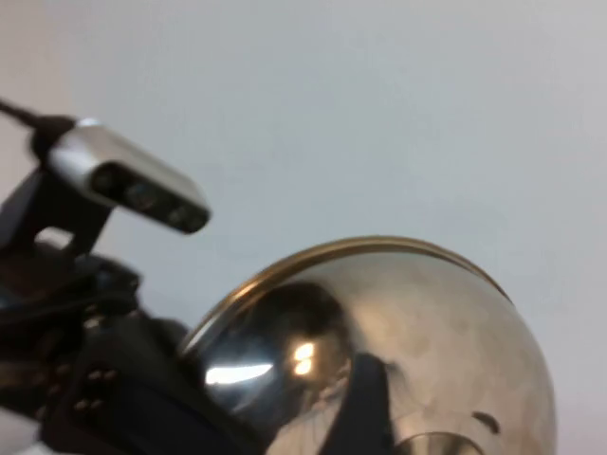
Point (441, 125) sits 20.9 in from the camera.
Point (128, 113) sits 31.8 in from the camera.
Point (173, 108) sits 29.7 in from the camera.
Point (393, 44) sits 21.2 in from the camera.
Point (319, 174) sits 25.5 in from the camera.
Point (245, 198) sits 28.9 in from the camera.
